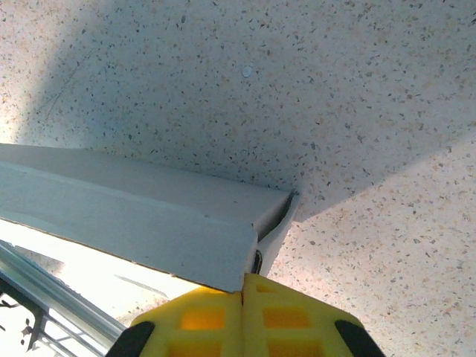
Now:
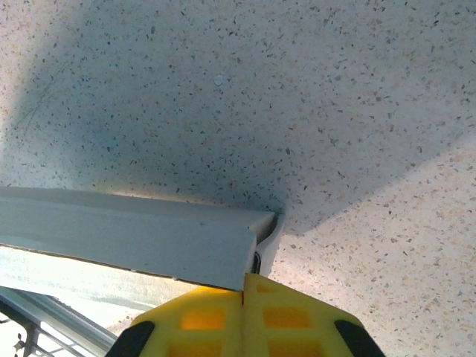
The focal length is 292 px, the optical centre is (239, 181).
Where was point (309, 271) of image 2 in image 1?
[327, 269]
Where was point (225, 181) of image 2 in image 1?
[247, 173]
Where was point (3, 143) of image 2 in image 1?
[24, 127]
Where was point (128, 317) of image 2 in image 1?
[138, 307]
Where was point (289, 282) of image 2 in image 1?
[306, 279]
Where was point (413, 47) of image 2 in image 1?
[449, 46]
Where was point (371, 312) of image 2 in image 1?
[389, 313]
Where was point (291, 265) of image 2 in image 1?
[309, 261]
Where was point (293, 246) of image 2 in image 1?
[312, 243]
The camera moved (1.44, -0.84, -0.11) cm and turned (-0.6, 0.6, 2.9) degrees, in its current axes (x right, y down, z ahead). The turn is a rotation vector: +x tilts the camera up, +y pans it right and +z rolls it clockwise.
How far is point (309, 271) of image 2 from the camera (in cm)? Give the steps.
Same point in image 1: (327, 269)
Lens distortion: small
With the camera's turn undone = (327, 269) rotated by (0.6, -0.6, -2.9) degrees = (328, 261)
Parallax in x = 328 - 309 = 19 px
Pixels from centre = 328 - 239 = 89 px
Depth = (focal length * move right - pixels from centre * move ahead) / parallax = (292 * 1.44 - 89 * (-0.11)) / 19 = (420.48 - (-9.79)) / 19 = 430.27 / 19 = 22.6 cm
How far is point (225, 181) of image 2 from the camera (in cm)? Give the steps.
Same point in image 1: (247, 173)
Lens distortion: small
With the camera's turn undone = (247, 173) rotated by (0.6, -0.6, -2.9) degrees = (243, 170)
Parallax in x = 243 - 225 = 18 px
Pixels from centre = 243 - 239 = 4 px
Depth = (focal length * move right - pixels from centre * move ahead) / parallax = (292 * 1.44 - 4 * (-0.11)) / 18 = (420.48 - (-0.44)) / 18 = 420.92 / 18 = 23.4 cm
